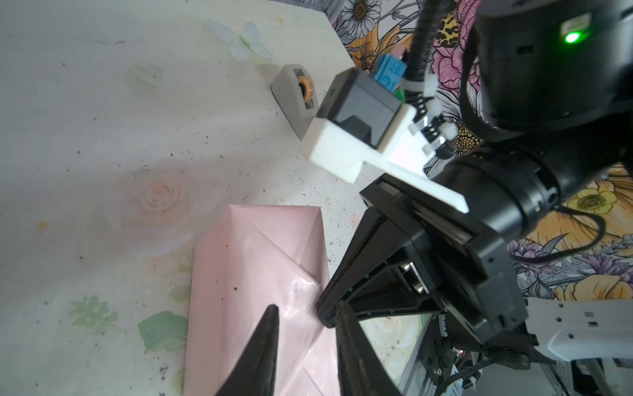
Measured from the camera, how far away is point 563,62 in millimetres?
94

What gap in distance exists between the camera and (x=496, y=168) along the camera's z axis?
13.0 centimetres

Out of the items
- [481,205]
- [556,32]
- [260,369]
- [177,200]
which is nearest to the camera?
[260,369]

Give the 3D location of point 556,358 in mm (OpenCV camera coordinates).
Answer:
(327, 207, 294)

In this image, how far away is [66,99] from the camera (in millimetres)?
232

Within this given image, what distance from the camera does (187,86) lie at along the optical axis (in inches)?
12.38

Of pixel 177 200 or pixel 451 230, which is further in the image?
pixel 177 200

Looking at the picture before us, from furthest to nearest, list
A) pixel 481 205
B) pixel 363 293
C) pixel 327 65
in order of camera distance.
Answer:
pixel 327 65 → pixel 363 293 → pixel 481 205

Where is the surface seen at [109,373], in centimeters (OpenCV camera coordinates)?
(-16.3, 14.0, 18.2)

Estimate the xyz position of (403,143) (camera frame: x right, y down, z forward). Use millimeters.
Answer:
(53, -25, 125)

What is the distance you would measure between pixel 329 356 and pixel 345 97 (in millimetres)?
156

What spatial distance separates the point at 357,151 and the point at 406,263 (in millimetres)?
70

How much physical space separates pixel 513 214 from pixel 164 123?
13.63 inches

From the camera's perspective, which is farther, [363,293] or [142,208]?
[142,208]

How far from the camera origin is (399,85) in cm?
12.1

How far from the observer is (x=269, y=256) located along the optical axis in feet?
0.494

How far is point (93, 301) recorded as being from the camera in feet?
0.628

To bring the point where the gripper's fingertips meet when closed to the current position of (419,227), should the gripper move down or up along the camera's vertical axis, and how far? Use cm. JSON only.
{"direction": "up", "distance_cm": 3.2}

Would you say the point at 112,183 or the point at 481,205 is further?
the point at 112,183

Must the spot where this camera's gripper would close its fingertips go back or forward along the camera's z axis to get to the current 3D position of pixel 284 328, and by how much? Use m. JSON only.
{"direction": "forward", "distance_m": 0.047}

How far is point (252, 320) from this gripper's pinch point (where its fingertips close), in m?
0.054

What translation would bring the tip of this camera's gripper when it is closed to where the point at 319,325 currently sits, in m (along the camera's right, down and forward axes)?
(0.008, 0.037, 0.061)

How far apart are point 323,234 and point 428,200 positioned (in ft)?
0.275

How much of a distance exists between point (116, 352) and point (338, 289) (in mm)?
199

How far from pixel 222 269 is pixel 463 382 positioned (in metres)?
0.528

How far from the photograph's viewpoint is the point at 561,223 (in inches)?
20.09

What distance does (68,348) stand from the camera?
175mm
